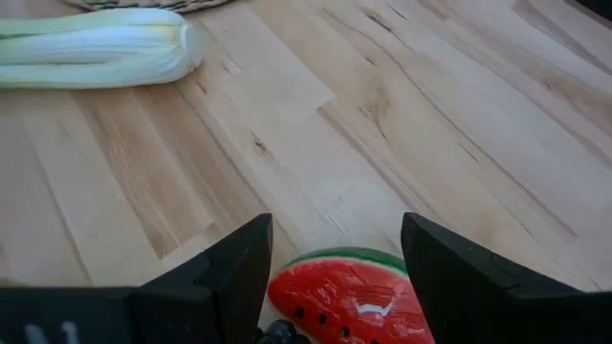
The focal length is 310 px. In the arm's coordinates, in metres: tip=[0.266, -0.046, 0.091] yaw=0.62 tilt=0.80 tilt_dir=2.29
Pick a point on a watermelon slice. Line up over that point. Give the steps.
Watermelon slice: pixel (354, 296)
Where the gripper would land: (344, 258)
Offset right in the image ≈ 0.004 m
Offset up in the image ≈ -0.019 m
Image right, in the arm's axes = (cos(yaw), sin(yaw)) = (cos(0.62), sin(0.62)) = (0.814, 0.581)
Image up, in the arm's axes = (-sin(yaw), cos(yaw)) = (-0.581, 0.814)
Move = offset right × image right + offset up × image up = 0.004 × (0.814, 0.581) + (-0.019) × (-0.581, 0.814) = (0.014, -0.013) m
Target = tip + move = (0.266, -0.046) + (0.014, -0.013) = (0.280, -0.059) m
Distance to move = √(0.014² + (-0.013)²) = 0.019 m
Already lined up (within 0.02 m)? 0.019 < 0.02, so yes
